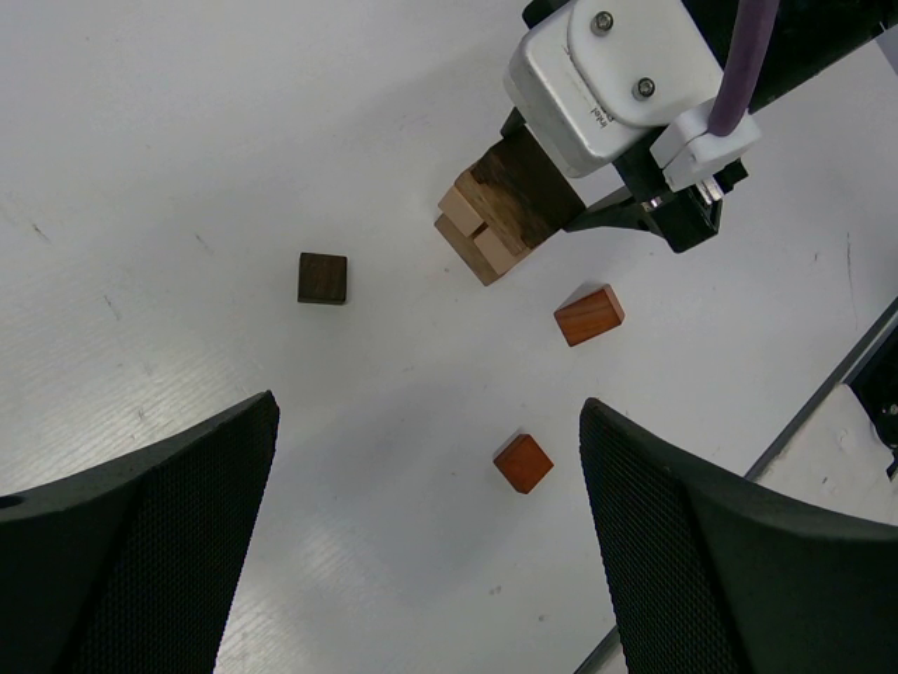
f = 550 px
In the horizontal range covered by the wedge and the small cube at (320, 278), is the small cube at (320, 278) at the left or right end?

Left.

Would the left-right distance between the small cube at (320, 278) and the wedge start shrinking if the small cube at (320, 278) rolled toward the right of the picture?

Yes.

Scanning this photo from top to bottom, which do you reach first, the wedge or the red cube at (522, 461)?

The wedge.

